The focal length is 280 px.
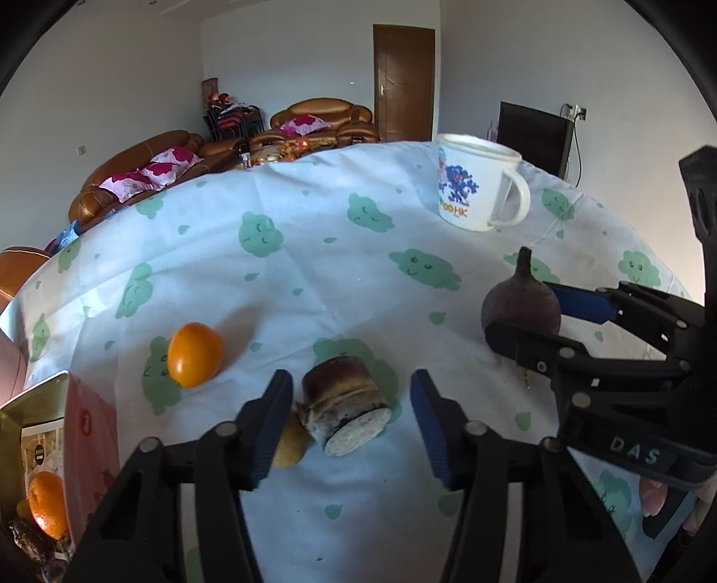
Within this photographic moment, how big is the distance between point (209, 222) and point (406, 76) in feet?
13.82

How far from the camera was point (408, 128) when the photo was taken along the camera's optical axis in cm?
340.4

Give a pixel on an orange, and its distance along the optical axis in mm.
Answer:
(196, 349), 138 mm

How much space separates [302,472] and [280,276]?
6.18 inches

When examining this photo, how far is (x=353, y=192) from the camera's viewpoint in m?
0.30

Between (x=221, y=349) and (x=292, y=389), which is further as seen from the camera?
(x=221, y=349)

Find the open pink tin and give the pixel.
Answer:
(49,453)

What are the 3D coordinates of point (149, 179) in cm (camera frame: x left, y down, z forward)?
(173.9, -109.8, 168.9)

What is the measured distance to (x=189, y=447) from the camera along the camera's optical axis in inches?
2.63

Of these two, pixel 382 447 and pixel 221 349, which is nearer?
pixel 382 447

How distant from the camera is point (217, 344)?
149 millimetres

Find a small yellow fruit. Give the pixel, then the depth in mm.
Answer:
[290, 442], 109 mm

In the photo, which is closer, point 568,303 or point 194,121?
point 568,303

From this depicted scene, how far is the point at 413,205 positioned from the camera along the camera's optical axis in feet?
1.04

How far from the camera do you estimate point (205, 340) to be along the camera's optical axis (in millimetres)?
143

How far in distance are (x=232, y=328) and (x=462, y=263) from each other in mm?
199

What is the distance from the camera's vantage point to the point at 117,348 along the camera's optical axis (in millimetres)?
168

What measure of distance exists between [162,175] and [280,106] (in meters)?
2.31

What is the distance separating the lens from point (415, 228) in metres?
0.28

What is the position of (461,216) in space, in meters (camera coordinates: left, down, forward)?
(-0.121, -0.100, 0.273)
